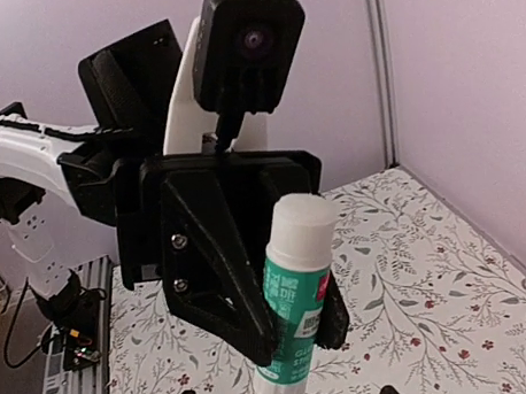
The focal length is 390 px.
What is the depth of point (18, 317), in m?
0.72
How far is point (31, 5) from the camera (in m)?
0.55
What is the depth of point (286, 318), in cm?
11.2
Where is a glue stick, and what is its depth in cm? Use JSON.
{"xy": [304, 218], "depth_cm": 10.3}
